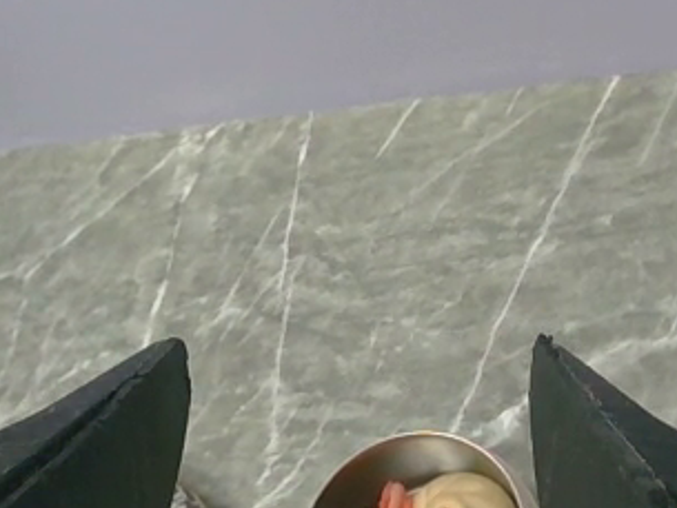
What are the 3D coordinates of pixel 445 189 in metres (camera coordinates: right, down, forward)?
(0.073, -0.044, 0.595)

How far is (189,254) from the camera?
2.155 feet

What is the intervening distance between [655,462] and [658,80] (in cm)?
54.4

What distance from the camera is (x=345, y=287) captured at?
575 mm

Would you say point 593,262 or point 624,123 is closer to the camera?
point 593,262

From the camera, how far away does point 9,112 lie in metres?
0.829

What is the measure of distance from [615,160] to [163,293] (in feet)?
1.082

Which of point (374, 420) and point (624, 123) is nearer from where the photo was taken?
point (374, 420)

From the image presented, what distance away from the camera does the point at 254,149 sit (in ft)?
2.314

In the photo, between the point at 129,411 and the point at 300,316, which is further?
the point at 300,316

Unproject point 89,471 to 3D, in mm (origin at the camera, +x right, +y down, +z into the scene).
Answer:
(-29, 25, 104)

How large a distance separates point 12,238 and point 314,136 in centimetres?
28.2

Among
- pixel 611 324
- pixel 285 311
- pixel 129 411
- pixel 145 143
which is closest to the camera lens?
pixel 129 411

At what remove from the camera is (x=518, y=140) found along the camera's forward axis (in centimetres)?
59.8

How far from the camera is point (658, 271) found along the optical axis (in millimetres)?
488

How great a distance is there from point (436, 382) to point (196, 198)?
283 millimetres

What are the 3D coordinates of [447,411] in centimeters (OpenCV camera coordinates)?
(6.1, 8.8, 48.6)

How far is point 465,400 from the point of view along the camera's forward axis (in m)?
0.486

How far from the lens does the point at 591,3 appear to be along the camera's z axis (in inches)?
22.39

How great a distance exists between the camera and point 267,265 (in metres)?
0.617

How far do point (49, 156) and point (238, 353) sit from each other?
0.354 m

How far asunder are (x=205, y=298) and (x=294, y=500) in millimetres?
182

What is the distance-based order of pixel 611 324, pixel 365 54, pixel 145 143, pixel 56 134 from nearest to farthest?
pixel 611 324 < pixel 365 54 < pixel 145 143 < pixel 56 134
